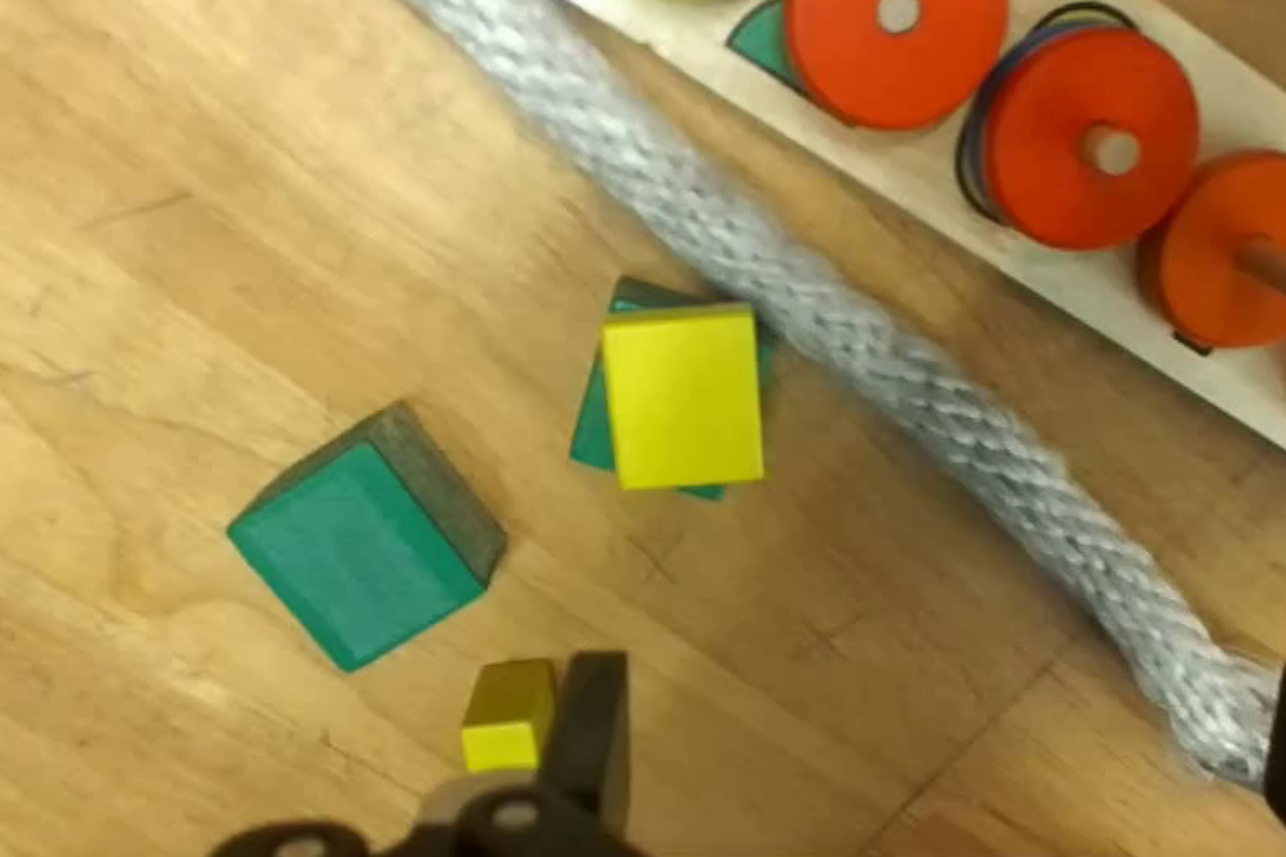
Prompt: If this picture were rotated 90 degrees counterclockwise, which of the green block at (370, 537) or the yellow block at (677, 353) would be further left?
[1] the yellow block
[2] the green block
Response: [1]

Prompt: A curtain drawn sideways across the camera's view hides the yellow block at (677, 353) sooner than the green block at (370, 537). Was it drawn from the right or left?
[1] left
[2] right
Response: [2]

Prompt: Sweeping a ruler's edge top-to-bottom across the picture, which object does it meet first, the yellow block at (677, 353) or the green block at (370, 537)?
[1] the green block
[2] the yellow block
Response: [2]

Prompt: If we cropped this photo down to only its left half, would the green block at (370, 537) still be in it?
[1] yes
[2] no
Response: [1]

